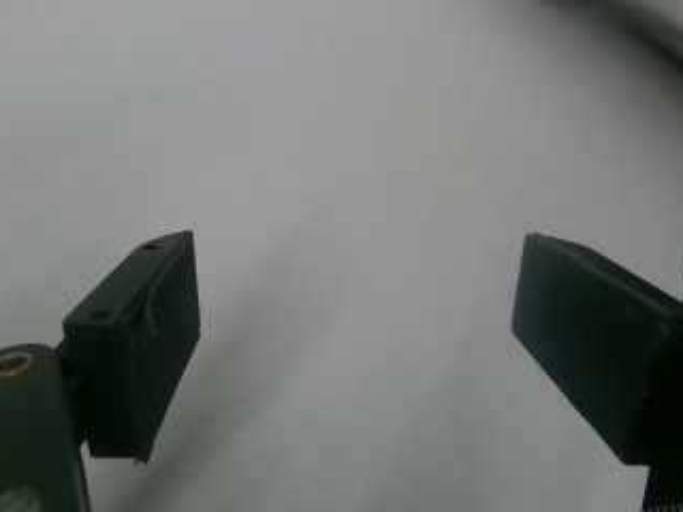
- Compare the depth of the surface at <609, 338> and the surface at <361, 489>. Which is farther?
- the surface at <361, 489>
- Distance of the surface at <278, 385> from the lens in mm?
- 142 mm
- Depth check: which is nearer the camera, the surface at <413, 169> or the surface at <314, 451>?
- the surface at <314, 451>
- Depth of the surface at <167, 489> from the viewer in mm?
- 119 mm
